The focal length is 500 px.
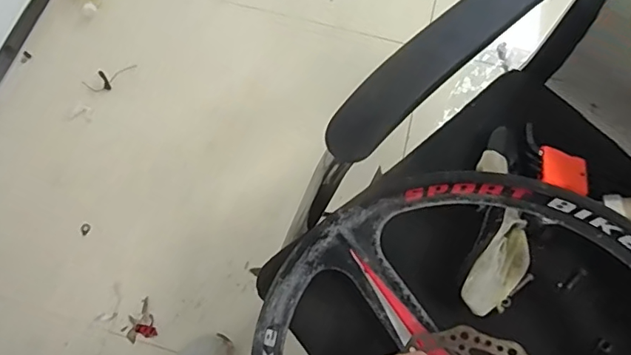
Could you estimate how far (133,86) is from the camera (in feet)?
3.723

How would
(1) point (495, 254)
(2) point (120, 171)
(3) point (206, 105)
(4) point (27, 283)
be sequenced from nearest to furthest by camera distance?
(1) point (495, 254), (4) point (27, 283), (2) point (120, 171), (3) point (206, 105)

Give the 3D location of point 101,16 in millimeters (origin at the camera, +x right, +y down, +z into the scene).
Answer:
(-516, -388, 1170)

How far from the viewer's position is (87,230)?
1.001m

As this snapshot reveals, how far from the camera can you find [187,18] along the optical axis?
1.217m

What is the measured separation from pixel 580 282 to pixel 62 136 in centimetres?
99.7

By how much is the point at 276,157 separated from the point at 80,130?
449 millimetres

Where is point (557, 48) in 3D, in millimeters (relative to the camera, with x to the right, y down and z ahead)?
(301, -163, 645)

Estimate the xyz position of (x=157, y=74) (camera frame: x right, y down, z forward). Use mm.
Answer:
(-374, -243, 1155)

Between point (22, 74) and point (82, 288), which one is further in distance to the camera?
point (22, 74)

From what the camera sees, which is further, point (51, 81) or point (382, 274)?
point (51, 81)

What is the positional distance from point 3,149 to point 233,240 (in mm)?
537

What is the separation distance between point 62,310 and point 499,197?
836 mm

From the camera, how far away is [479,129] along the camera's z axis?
2.051 feet

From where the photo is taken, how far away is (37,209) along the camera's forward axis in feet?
3.308

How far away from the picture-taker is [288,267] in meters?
0.508

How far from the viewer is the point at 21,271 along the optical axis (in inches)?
37.78

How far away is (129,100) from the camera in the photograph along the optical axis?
3.685 ft

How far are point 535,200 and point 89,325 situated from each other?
32.28 inches

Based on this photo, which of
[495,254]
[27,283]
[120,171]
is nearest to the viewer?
[495,254]

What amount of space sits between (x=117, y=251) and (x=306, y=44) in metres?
0.654

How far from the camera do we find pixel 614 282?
1.794 feet

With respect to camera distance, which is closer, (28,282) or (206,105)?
(28,282)
